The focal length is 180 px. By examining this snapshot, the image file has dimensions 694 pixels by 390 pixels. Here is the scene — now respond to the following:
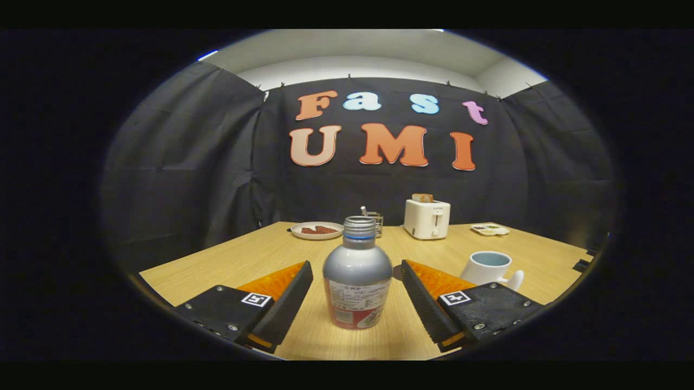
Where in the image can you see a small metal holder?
[374,221]

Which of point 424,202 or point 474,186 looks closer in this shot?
point 424,202

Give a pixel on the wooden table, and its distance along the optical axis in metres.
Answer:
(244,260), 0.382 metres

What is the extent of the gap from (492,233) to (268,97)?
1.722m

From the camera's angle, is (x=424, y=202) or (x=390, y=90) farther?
(x=390, y=90)

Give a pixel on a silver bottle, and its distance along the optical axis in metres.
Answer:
(357, 276), 0.145 metres

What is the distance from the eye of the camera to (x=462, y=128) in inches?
33.97

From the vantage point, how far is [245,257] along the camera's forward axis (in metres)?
0.401

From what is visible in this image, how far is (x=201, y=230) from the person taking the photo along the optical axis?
28.10 inches

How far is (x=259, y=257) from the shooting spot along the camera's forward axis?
422 millimetres

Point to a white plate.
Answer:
[316, 230]

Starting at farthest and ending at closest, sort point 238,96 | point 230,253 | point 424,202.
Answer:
point 238,96 > point 424,202 > point 230,253

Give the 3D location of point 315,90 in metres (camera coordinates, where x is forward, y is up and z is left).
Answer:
(0.987, 0.900, 0.249)

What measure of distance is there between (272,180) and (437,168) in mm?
1020

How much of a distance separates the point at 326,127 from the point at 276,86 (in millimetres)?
747

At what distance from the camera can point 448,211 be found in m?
0.576

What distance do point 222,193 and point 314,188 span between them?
58.1 cm

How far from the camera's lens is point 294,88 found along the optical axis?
3.318 ft

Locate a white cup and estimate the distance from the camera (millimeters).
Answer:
[489,268], 188 millimeters

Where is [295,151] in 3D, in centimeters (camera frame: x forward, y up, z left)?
(104.1, 36.8, 35.5)

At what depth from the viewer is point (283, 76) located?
1067mm

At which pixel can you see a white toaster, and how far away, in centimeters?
(426, 218), 58.5 centimeters

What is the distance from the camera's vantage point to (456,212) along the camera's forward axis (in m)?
0.919
